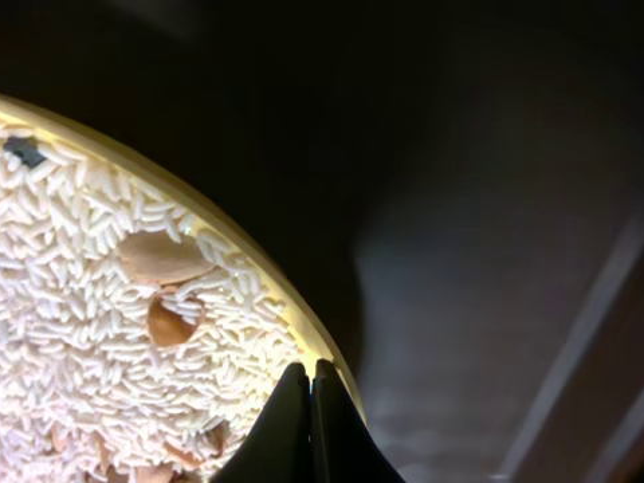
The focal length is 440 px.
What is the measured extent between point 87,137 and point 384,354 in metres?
0.09

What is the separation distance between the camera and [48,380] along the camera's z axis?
0.11 meters

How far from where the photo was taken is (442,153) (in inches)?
4.01

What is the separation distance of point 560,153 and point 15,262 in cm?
12.9

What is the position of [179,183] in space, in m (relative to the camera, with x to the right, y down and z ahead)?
(-0.032, -0.013, 0.095)

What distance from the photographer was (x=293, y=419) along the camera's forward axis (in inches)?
2.68

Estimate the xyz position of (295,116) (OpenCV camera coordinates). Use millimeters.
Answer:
(-6, -27, 94)

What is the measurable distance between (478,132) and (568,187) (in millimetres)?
29

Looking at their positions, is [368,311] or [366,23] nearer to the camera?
[366,23]

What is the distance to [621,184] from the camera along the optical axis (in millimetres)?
111

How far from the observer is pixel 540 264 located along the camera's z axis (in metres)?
0.12

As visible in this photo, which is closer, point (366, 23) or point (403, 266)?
point (366, 23)

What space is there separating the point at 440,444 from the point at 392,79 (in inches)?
4.68

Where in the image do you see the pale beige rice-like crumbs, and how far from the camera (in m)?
(40, 297), 0.099 m

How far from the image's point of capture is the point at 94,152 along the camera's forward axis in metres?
0.09

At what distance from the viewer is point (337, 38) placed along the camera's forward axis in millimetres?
88

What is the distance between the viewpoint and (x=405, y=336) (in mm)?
125
